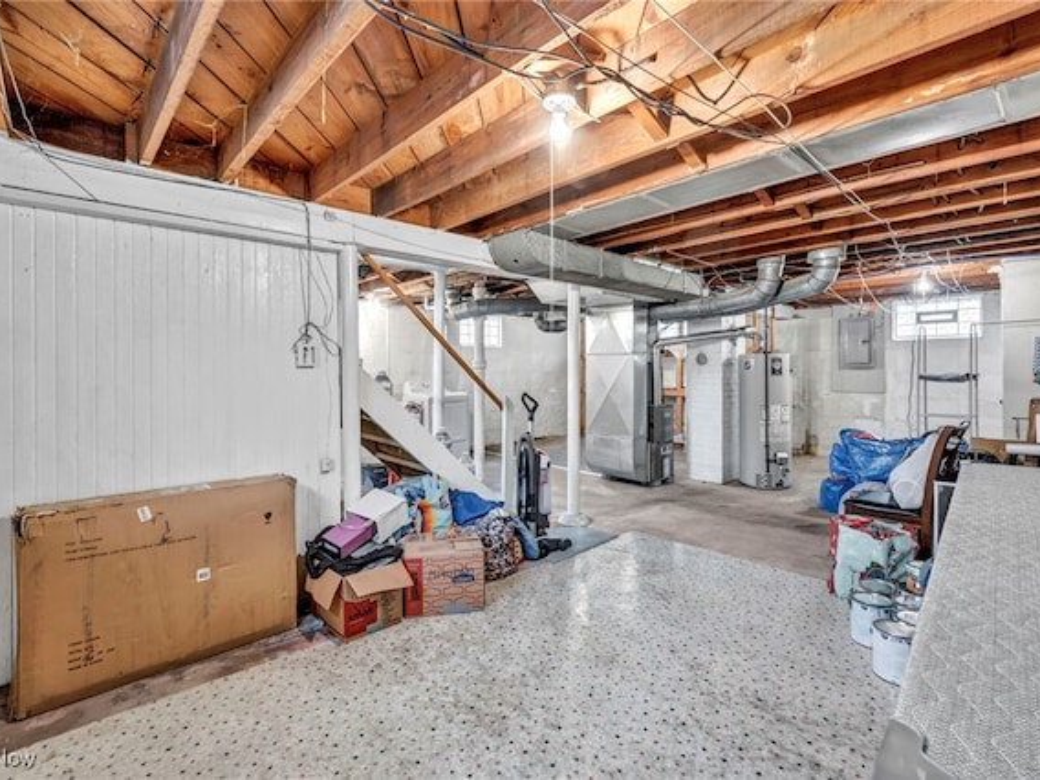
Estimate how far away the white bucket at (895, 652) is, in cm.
217.2
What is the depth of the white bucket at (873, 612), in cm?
243.4
